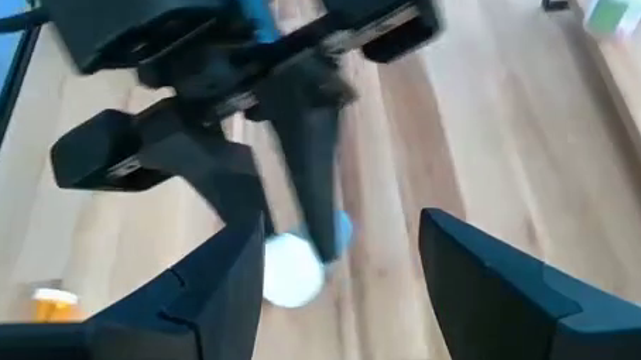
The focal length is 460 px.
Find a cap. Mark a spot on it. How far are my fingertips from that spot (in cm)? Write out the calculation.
Where the fingertips would meet: at (350, 226), depth ≈ 10.9 cm
Cap: at (291, 270), depth ≈ 18.0 cm
Ahead = object depth − fingertip depth = 18.0 − 10.9 = 7.1 cm
Right of the fingertips ≈ -1.6 cm
Down from the fingertips ≈ 2.9 cm
Total distance = √(ahead² + right² + down²) = √(7.1² + (-1.6)² + 2.9²) = 7.8 cm
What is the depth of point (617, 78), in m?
0.32
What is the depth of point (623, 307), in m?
0.06
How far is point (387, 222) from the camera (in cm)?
33.8
